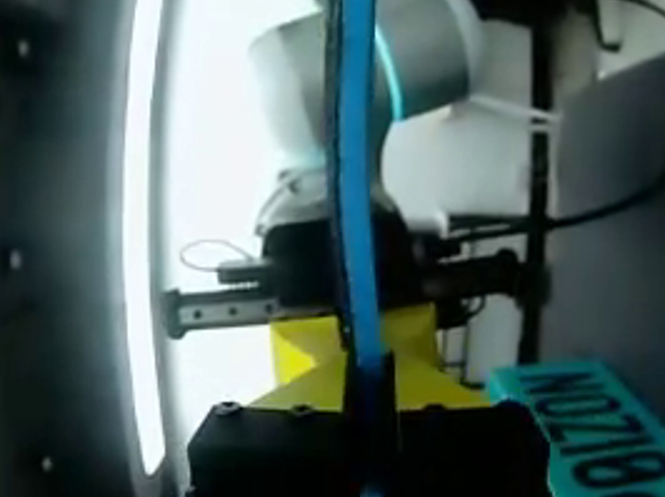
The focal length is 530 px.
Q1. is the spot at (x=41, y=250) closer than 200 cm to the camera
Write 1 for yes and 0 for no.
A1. 0

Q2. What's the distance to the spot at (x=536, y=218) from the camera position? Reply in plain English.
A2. The distance between the camera and the spot at (x=536, y=218) comes out to 298 cm.

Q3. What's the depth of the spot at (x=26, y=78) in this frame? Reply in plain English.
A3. In this image, the depth of the spot at (x=26, y=78) is roughly 282 cm.

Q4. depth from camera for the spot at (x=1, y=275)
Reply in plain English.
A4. In camera coordinates, the spot at (x=1, y=275) has a depth of 277 cm.

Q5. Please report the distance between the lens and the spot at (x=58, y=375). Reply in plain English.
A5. From the lens, the spot at (x=58, y=375) is about 326 cm away.

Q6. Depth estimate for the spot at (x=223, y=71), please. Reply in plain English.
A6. The scene depth at the spot at (x=223, y=71) is 317 cm.

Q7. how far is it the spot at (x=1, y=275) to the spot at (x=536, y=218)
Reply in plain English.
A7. The spot at (x=536, y=218) lies at a distance from the spot at (x=1, y=275) of about 325 cm.

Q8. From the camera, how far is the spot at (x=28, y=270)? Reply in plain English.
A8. The spot at (x=28, y=270) sits 301 cm from the camera.

